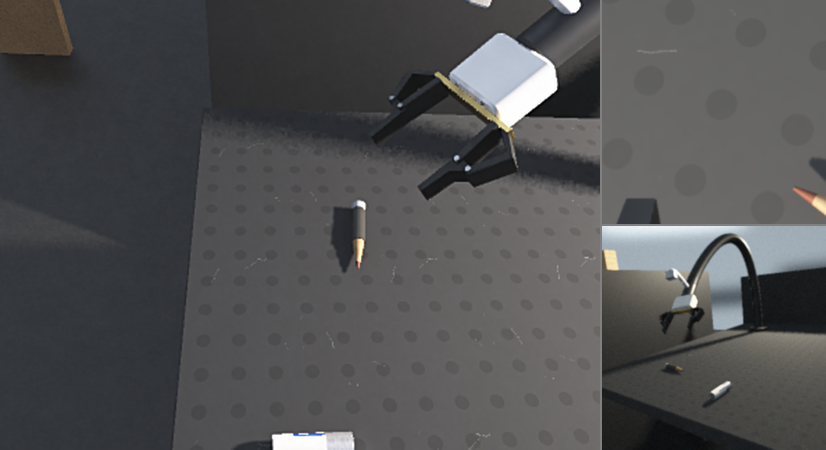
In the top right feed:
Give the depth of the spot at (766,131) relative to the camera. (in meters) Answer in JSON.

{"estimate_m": 0.284}

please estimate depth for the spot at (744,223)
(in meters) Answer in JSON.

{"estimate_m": 0.275}

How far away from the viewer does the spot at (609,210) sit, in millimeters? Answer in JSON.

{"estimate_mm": 289}

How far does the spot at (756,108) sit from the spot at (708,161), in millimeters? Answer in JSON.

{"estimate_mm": 29}

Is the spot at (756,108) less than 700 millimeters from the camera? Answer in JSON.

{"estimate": true}

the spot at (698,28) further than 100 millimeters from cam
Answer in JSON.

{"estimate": true}

